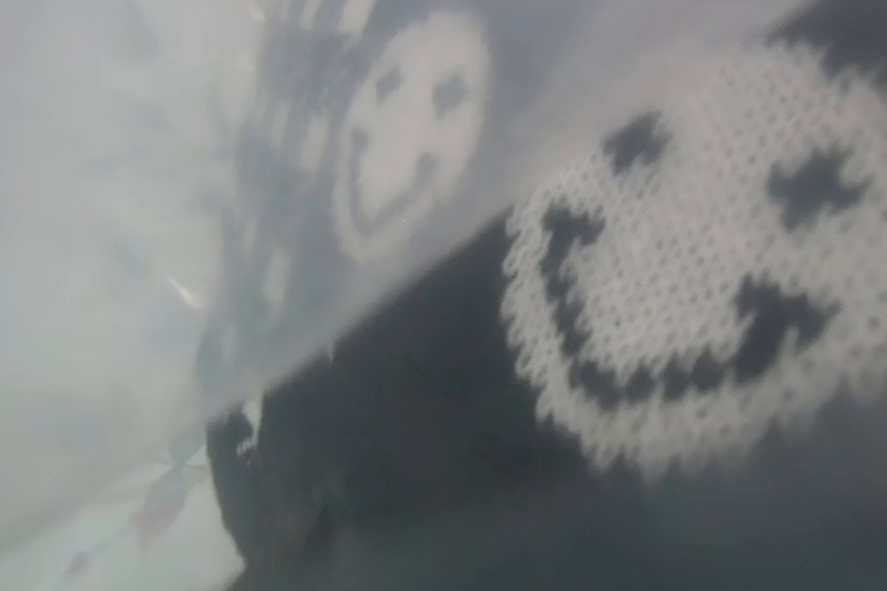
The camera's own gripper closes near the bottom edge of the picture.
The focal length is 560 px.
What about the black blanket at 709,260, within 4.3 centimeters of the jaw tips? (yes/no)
no

